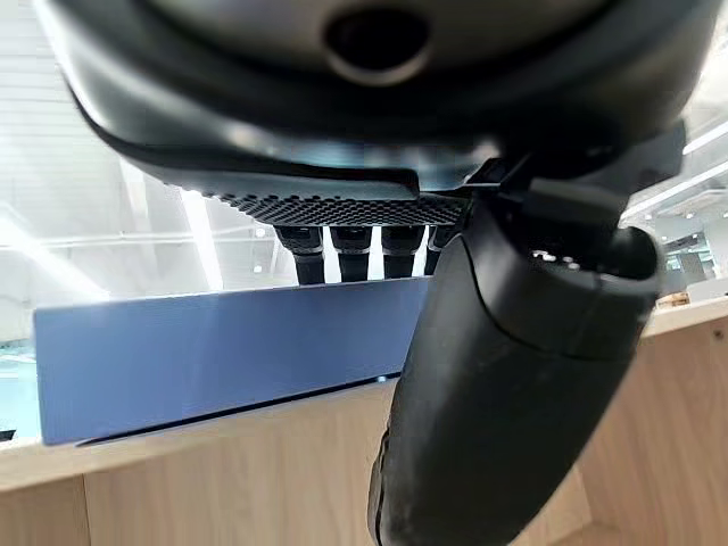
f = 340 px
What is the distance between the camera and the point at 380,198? 7.3 cm
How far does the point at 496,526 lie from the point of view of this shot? 7.4 cm
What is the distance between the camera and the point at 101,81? 4.7 cm
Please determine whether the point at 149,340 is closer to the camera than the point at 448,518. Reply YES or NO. NO
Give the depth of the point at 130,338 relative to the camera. 9.9 cm
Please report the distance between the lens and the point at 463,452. 6.7 cm
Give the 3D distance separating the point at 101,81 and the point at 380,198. 4.7 cm
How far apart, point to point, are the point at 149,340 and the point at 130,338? 0.5 cm
